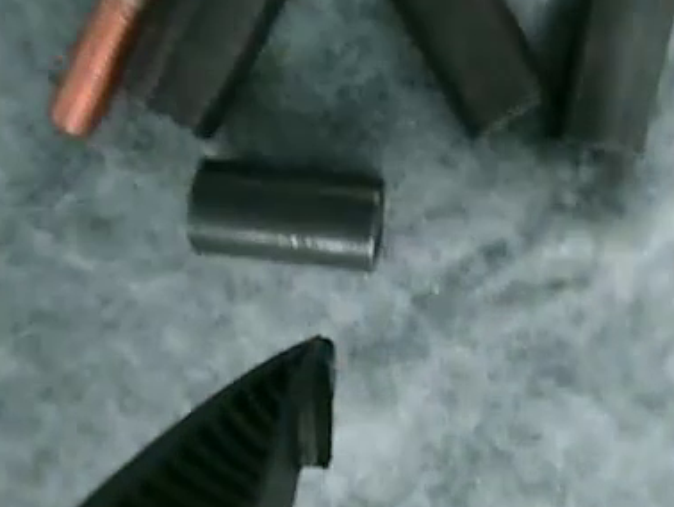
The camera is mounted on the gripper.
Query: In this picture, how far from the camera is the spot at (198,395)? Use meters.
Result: About 0.165 m
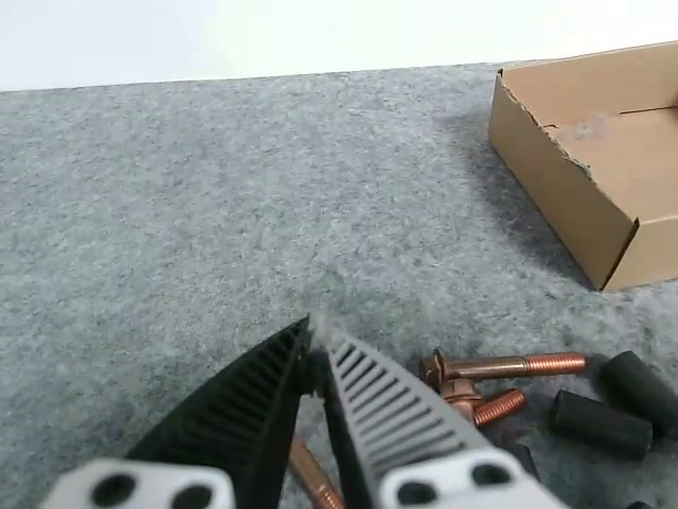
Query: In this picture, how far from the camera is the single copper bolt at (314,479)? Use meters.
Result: About 0.192 m
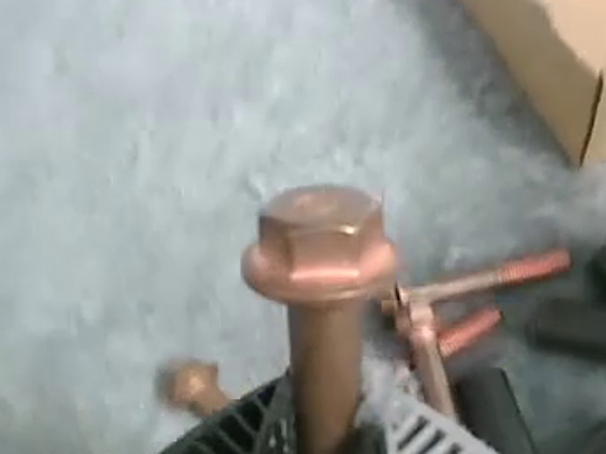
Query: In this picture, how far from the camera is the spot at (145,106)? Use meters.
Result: About 0.378 m
